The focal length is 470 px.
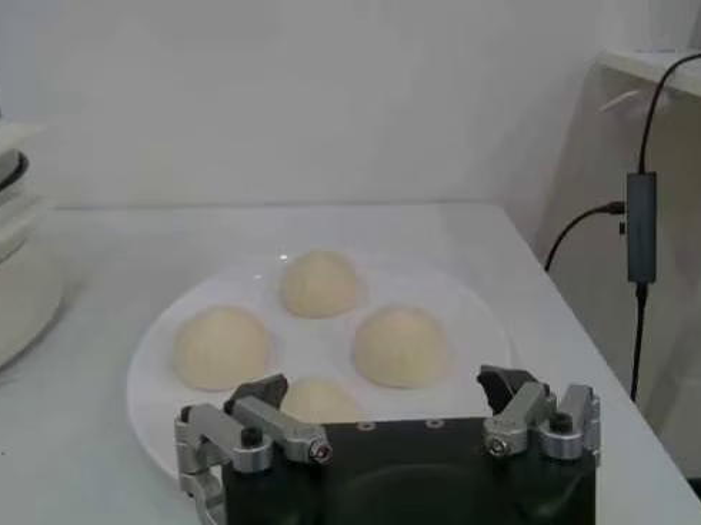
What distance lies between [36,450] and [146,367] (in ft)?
0.30

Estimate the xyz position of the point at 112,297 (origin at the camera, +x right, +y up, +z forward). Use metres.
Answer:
(-0.262, -0.039, 0.520)

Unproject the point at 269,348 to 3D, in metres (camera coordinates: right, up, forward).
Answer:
(-0.073, -0.078, 0.425)

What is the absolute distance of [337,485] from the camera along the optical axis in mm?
135

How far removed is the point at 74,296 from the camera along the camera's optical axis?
1.719ft

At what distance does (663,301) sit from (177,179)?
0.74 m

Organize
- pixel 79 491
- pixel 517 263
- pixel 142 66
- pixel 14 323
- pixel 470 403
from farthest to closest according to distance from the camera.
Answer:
1. pixel 142 66
2. pixel 517 263
3. pixel 14 323
4. pixel 470 403
5. pixel 79 491

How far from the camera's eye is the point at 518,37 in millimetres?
597

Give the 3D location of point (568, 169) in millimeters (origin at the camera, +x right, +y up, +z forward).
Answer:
(321, 137, 685)

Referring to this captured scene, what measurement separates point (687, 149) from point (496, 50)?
0.906ft

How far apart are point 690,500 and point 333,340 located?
289 millimetres

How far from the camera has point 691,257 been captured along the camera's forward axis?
631 mm

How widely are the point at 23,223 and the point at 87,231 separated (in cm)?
29.0

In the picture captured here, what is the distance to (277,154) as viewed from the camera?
2.264 feet

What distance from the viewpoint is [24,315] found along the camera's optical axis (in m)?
0.44

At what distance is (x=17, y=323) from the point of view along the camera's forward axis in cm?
43.2

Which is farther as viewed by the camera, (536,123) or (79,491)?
(536,123)

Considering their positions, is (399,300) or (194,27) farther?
(194,27)

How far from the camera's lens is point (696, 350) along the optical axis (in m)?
0.64

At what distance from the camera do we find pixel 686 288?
25.28 inches

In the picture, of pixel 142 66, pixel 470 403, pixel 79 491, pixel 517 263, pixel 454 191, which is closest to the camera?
pixel 79 491

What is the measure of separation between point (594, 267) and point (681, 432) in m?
0.30
